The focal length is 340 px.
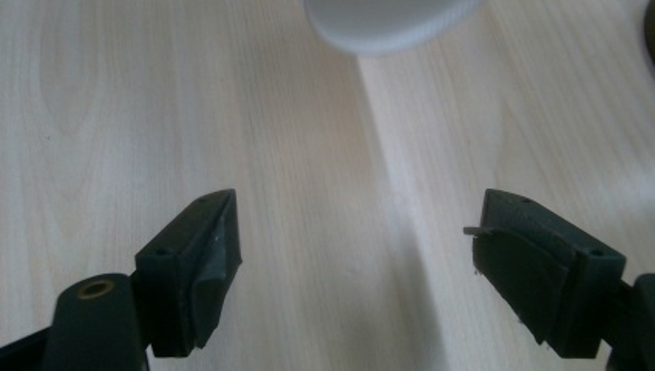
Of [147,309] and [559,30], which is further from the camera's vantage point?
[559,30]

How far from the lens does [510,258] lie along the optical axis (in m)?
0.081

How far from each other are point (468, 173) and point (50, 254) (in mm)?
175

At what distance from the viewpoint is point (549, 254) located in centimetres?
6.9

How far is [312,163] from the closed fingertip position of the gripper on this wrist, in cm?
4.0

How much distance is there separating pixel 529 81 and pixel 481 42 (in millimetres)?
29

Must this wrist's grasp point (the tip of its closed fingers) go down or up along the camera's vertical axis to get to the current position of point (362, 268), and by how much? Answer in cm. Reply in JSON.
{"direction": "down", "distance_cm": 2.6}

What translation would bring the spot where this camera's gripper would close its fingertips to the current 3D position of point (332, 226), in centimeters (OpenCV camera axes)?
(-0.6, 1.0, 2.6)

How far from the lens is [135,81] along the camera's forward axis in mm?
155

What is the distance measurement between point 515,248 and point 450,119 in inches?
3.43

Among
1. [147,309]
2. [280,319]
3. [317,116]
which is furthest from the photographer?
[317,116]

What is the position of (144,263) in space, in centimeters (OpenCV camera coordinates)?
(-3.3, 1.4, 6.0)

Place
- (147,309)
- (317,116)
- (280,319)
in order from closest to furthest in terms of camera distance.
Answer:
(147,309) → (280,319) → (317,116)

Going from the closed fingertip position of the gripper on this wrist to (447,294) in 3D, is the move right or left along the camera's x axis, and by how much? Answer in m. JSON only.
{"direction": "right", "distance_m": 0.039}

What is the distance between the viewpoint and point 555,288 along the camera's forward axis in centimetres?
6.8

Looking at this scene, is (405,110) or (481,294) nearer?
(481,294)

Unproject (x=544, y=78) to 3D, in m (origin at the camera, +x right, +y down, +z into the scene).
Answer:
(0.104, -0.051, 0.159)

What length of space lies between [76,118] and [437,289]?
172 millimetres

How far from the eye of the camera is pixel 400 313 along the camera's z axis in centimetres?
13.0

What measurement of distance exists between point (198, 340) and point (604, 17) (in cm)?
22.7

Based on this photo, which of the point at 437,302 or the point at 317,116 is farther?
the point at 317,116

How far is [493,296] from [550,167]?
0.206 feet

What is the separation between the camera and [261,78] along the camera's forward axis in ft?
0.513

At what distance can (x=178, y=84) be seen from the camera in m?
0.155

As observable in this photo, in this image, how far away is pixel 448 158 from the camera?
0.483ft

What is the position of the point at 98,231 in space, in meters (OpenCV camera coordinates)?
(-0.093, 0.019, 0.136)

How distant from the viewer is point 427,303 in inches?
5.15
